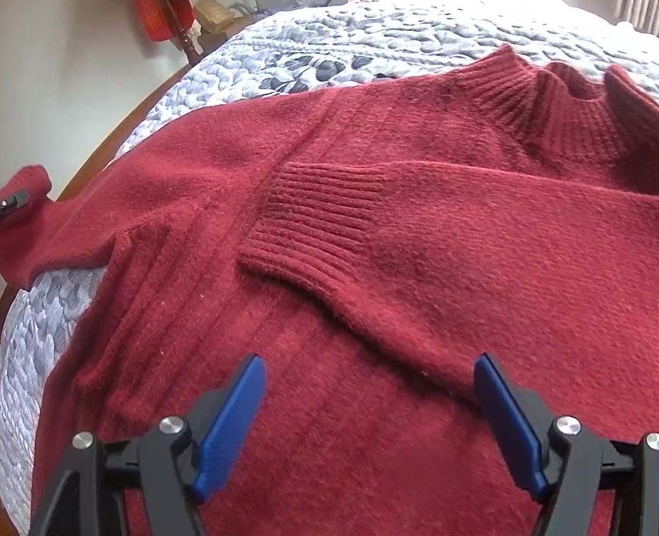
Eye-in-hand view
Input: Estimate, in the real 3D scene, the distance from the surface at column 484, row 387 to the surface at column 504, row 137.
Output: 15.5 centimeters
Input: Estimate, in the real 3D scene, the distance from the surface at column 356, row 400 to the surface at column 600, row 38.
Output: 34.5 centimeters
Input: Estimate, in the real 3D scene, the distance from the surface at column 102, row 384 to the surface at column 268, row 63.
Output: 32.7 centimeters
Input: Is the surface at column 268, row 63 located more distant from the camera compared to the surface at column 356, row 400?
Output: yes
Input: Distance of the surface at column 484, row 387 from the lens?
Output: 9.6 centimeters
